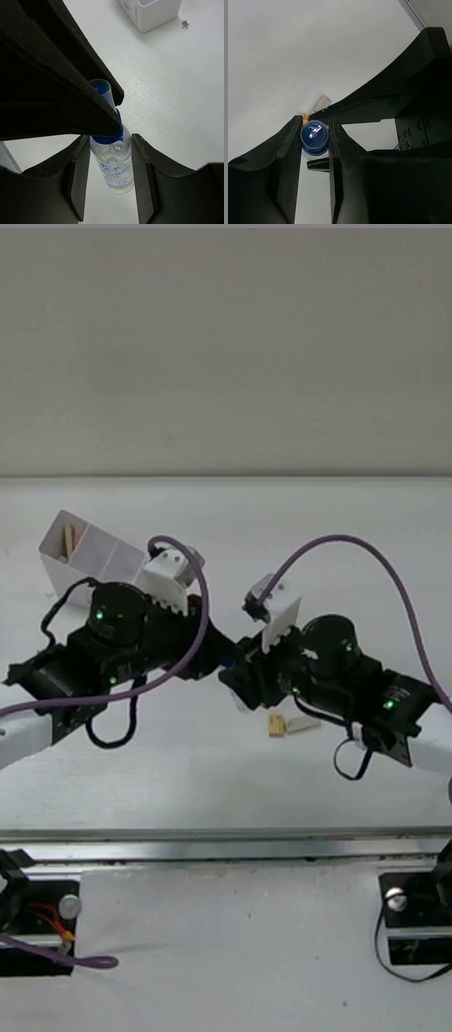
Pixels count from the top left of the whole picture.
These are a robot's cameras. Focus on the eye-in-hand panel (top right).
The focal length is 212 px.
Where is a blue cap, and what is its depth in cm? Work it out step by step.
Location: (314, 136)
Edge pixels: (314, 120), (314, 155)
Size in pixels = 155 - 120 = 35 px
True size ≈ 2.1 cm
Distance = focal length · true size / size in pixels = 212 · 2.1 / 35 = 12.7 cm
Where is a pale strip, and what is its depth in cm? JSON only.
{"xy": [322, 102], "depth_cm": 39.2}
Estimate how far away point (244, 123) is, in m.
0.33
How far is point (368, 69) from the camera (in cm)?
46.3
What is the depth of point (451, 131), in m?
0.12
